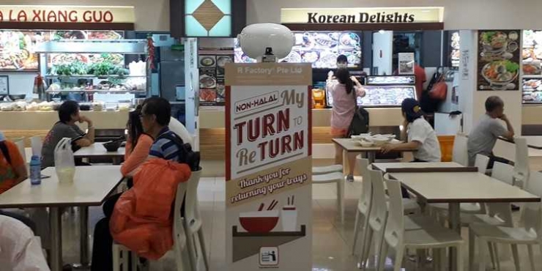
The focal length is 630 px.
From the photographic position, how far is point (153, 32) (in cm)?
862

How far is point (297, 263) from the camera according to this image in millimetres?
3857

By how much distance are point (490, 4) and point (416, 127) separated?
380 cm

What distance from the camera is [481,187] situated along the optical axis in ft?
13.9

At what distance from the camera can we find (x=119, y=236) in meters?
3.83

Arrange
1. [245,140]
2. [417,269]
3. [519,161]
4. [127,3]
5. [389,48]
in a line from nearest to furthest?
[245,140]
[417,269]
[519,161]
[127,3]
[389,48]

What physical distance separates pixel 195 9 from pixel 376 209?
472 centimetres

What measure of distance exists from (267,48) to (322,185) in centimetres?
457

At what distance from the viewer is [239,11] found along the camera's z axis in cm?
835

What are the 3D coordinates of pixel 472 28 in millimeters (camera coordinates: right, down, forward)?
(2801, -1489, 8711)

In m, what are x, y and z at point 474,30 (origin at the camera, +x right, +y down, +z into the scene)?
(2.83, -1.46, 8.73)

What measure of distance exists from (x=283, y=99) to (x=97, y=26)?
5288mm

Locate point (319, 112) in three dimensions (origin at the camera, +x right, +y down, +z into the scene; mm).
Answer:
(688, -326, 8859)

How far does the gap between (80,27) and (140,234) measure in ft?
17.1

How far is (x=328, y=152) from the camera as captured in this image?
893 cm

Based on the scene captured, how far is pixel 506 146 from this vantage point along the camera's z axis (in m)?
8.76

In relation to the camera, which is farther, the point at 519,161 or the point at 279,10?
the point at 279,10

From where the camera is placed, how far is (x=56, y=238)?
4.09 m

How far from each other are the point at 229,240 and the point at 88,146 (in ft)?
9.95

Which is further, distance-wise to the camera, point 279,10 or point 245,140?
point 279,10

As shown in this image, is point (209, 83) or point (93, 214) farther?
point (209, 83)

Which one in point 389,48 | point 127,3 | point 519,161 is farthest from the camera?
point 389,48

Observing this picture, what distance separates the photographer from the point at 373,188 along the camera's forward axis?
4.48m
